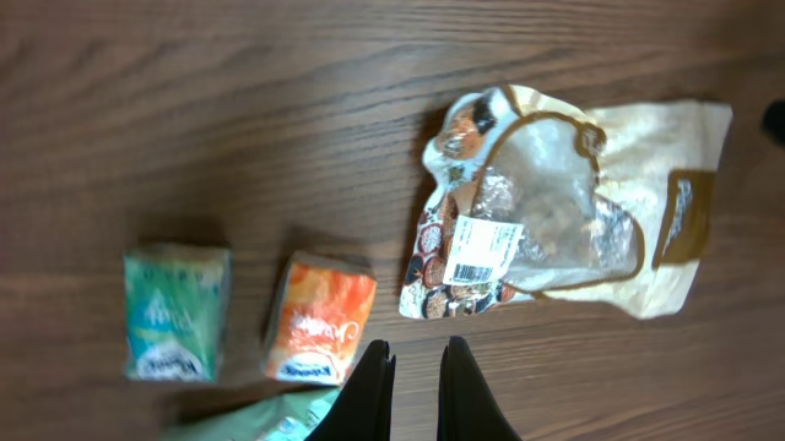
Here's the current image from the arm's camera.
[request] If a laser pointer's dot moved from the orange packet at pixel (328, 287) to the barcode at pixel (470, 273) on a screen displaying this picture, would it travel right or left?
[reply] Right.
[request] Between the claim that the barcode is further left than the orange packet at pixel (328, 287) and the claim that the orange packet at pixel (328, 287) is further left than the barcode, which is correct, the first claim or the second claim?
[reply] The second claim.
